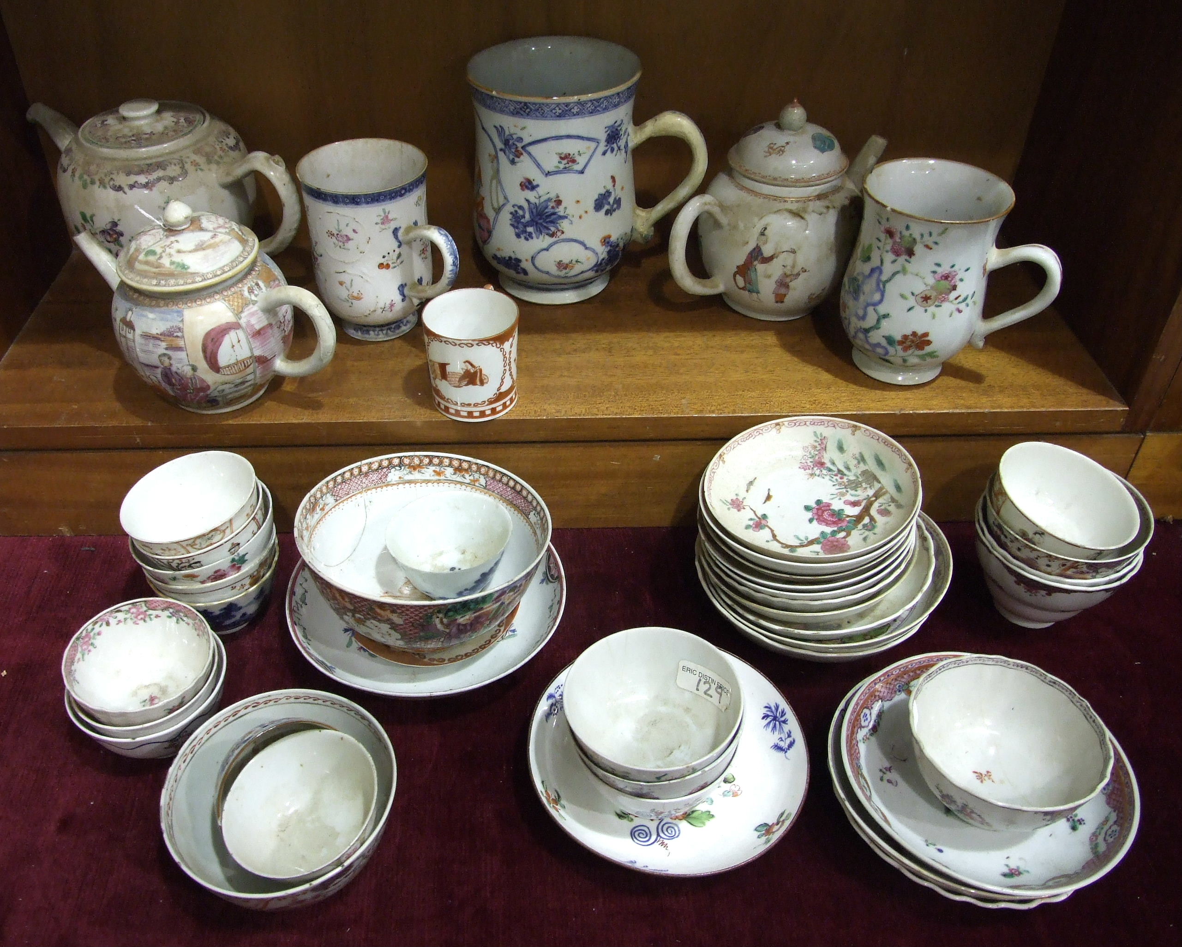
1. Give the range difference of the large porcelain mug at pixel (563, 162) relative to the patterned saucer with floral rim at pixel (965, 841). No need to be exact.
The large porcelain mug at pixel (563, 162) sits 0.12 m further back.
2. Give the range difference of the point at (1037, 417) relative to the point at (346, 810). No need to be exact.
The point at (1037, 417) sits 0.12 m further back.
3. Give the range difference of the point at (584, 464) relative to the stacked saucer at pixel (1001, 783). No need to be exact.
The point at (584, 464) sits 0.13 m further back.
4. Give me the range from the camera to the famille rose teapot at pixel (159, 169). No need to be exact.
I'd estimate 0.87 m.
